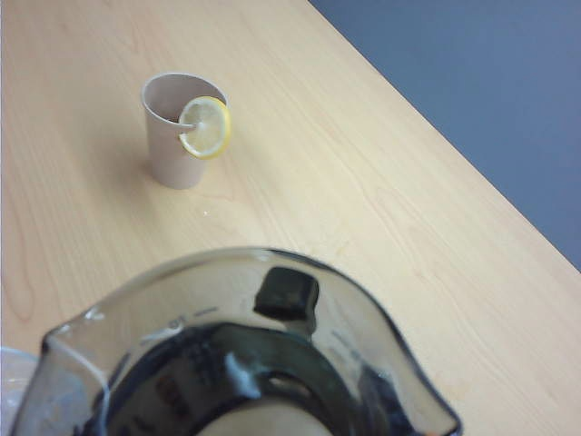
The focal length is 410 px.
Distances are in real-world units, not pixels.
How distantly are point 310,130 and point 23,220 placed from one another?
344mm

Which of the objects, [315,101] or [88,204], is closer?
[88,204]

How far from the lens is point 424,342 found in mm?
399

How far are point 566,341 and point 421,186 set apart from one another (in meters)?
0.240

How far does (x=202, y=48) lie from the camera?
1.968 feet

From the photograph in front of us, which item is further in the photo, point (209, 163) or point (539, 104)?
point (539, 104)

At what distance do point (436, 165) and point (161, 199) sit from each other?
0.384 metres

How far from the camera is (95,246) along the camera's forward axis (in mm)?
359

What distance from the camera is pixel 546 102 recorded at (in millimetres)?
524

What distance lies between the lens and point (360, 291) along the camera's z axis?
413 millimetres

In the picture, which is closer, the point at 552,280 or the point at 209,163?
the point at 209,163

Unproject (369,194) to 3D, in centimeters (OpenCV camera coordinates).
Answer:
(9.2, -2.7, 50.9)

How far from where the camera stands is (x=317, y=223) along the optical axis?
45.4 cm

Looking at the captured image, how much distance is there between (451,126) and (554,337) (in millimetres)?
329

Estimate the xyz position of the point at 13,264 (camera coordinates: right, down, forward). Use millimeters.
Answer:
(-224, 38, 329)

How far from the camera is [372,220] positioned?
19.03 inches

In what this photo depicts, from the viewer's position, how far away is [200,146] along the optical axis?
0.352 metres
